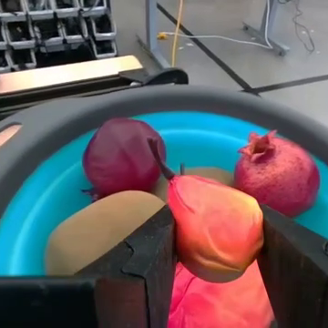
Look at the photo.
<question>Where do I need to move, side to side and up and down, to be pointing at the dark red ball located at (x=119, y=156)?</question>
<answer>44 mm to the left; 7 mm up</answer>
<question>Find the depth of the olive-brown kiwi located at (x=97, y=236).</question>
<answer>126 mm</answer>
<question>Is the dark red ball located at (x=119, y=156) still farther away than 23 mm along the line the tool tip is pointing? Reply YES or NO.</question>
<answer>YES</answer>
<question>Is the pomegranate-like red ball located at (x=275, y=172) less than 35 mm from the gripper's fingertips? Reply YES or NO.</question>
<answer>NO</answer>
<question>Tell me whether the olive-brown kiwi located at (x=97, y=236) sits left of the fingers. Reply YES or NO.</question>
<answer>YES</answer>
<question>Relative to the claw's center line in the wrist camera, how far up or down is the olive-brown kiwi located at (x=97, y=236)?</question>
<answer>18 mm down</answer>
